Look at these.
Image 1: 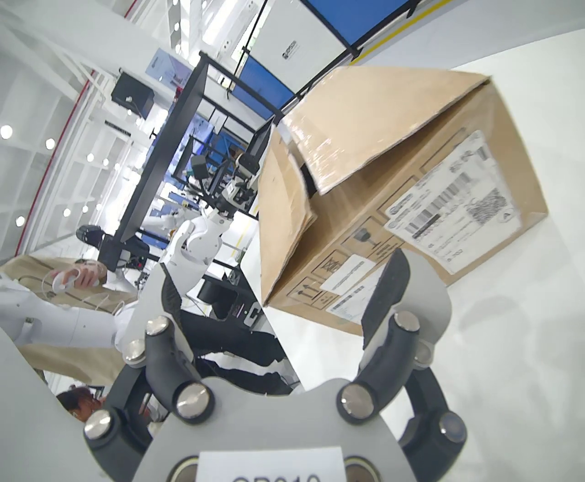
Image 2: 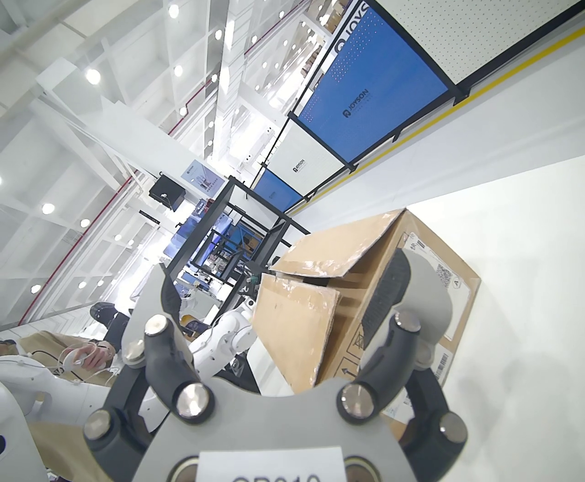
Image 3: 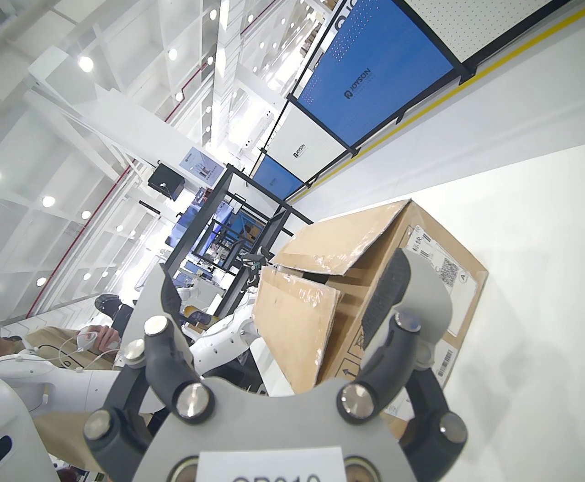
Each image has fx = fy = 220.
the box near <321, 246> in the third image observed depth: 33.4 cm
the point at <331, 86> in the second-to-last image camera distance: 225.8 cm
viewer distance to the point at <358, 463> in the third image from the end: 5.5 cm
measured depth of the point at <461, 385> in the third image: 23.9 cm
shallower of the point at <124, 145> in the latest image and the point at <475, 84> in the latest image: the point at <475, 84> in the latest image
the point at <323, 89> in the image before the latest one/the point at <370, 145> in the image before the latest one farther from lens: the point at <370, 145> in the image before the latest one
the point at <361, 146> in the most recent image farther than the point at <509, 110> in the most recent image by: 180.9 cm
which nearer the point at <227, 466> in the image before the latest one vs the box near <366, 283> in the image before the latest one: the point at <227, 466> in the image before the latest one
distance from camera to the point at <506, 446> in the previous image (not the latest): 17.9 cm
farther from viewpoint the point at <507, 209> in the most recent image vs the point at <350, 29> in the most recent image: the point at <350, 29> in the most recent image
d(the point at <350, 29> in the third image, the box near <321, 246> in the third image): 241.4 cm
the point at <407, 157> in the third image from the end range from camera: 15.2 cm
